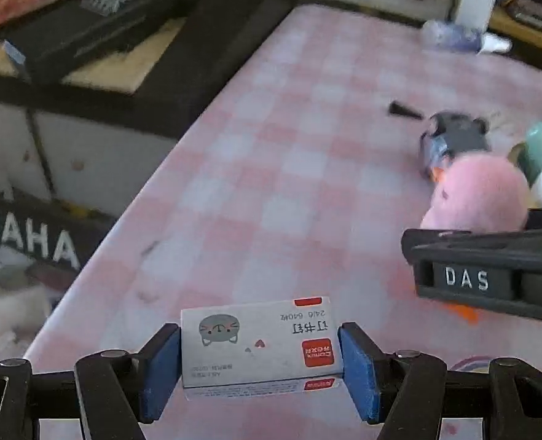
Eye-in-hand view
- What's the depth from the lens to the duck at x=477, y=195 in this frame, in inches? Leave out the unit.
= 7.7
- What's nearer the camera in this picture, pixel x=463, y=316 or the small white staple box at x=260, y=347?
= small white staple box at x=260, y=347
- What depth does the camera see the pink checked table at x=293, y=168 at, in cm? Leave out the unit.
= 30.9
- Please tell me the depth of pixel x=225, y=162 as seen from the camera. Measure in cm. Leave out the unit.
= 30.7
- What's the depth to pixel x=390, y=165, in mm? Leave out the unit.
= 320
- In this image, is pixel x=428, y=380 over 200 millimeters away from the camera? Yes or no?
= no
